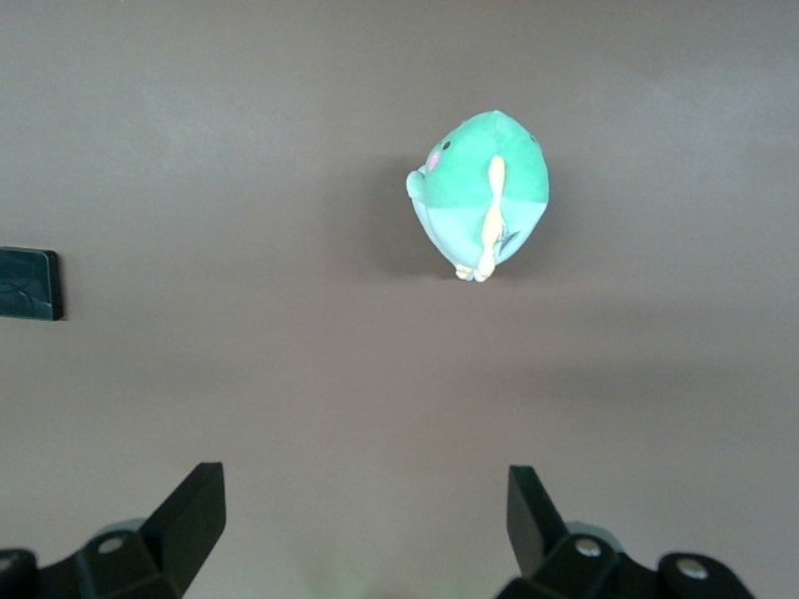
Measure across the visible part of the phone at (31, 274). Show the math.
Actual span ≈ 8.5 cm
Opposite edges: (31, 248), (31, 318)
Span in pixels = 318 - 248 = 70 px
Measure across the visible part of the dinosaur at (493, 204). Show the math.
Actual span ≈ 10.7 cm
Opposite edges: (437, 143), (526, 240)
Span in pixels = √((526 - 437)² + (240 - 143)²) = 132 px
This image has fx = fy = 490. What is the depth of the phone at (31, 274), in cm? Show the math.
Distance = focal length · actual span / span in pixels = 490 · 8.5 / 70 = 59.5 cm
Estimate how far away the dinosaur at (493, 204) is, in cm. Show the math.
Distance = focal length · actual span / span in pixels = 490 · 10.7 / 132 = 39.7 cm
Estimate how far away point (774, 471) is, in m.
0.602
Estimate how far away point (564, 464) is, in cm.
61.0
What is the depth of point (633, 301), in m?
0.563
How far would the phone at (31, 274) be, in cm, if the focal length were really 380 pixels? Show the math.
Distance = focal length · actual span / span in pixels = 380 · 8.5 / 70 = 46.1 cm
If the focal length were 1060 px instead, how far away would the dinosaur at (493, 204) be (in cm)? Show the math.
Distance = focal length · actual span / span in pixels = 1060 · 10.7 / 132 = 85.9 cm
